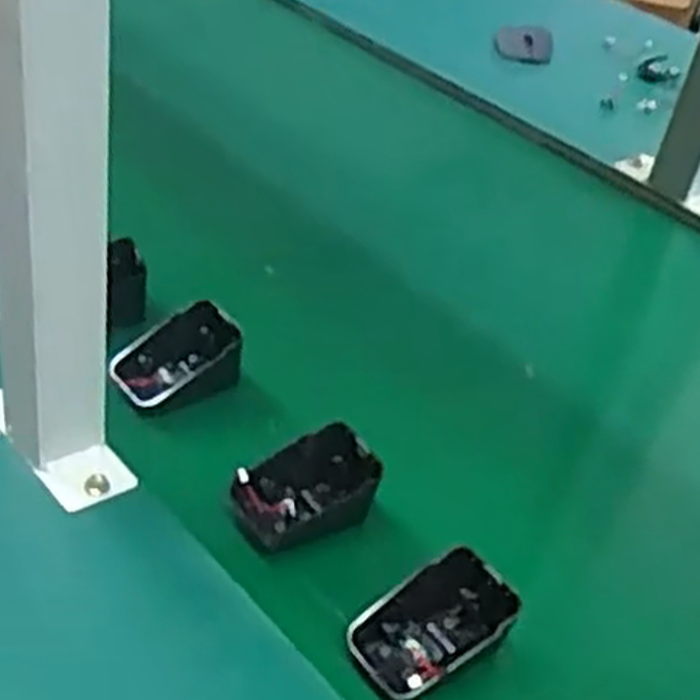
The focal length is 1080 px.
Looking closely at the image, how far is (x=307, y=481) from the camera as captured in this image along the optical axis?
0.56 metres

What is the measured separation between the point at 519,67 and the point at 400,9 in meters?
0.16

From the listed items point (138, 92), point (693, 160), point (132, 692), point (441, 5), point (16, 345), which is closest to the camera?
point (132, 692)

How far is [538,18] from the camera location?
1166 millimetres

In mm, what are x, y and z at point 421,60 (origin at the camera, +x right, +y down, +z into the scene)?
(70, -291, 1126)

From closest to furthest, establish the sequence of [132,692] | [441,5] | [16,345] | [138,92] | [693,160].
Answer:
[132,692] < [16,345] < [693,160] < [138,92] < [441,5]

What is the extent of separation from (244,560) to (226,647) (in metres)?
0.05

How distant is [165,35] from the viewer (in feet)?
3.59

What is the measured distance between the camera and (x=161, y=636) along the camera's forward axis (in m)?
0.49

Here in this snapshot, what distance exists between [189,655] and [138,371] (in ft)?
0.62

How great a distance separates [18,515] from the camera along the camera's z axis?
528 millimetres

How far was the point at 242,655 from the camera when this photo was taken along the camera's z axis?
48.5cm

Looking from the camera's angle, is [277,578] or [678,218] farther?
[678,218]

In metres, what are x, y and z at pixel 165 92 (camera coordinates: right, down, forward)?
(-0.174, -0.242, 1.029)

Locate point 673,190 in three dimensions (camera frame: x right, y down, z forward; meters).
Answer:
(0.260, -0.128, 0.914)

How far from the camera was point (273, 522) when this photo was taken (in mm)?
537

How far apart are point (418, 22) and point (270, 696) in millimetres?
871

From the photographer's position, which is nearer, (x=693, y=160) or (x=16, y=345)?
(x=16, y=345)

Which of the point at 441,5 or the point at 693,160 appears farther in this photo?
the point at 441,5

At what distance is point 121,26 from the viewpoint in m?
1.09

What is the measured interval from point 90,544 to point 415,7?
851 millimetres

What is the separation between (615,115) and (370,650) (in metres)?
0.72

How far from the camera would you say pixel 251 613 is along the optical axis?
1.657 feet
